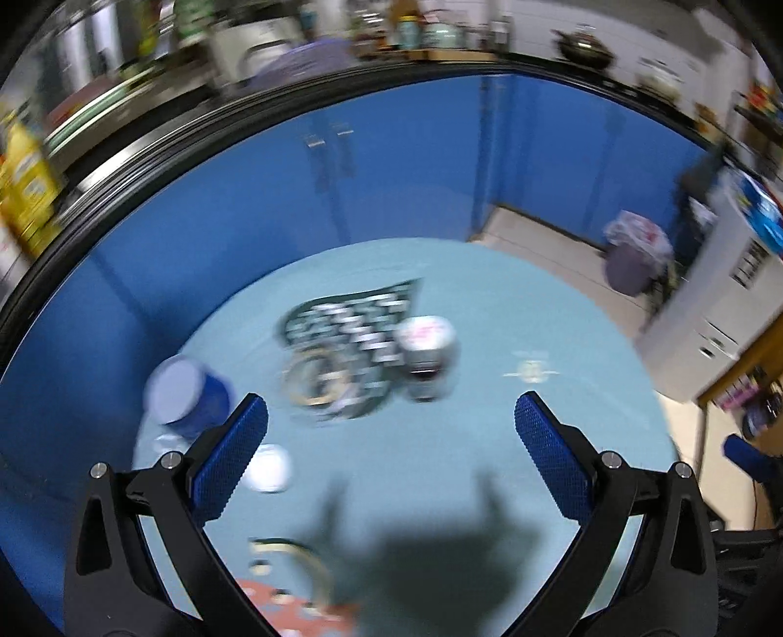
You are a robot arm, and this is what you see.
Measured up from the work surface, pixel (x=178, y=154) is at eighteen centimetres.
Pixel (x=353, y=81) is nineteen centimetres above the work surface.
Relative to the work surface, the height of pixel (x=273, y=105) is nineteen centimetres.
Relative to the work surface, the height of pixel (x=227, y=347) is zero centimetres.
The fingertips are twelve centimetres off the work surface.
